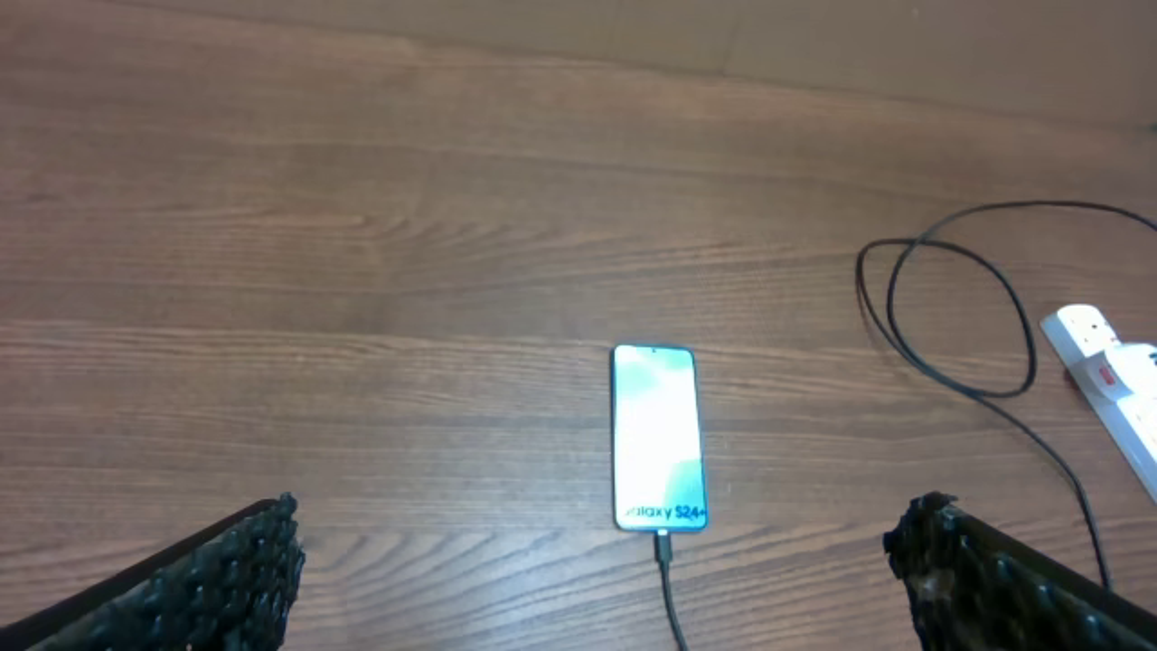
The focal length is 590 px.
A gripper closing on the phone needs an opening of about 0.08 m.
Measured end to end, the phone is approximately 0.16 m.
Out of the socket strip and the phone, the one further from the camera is the socket strip.
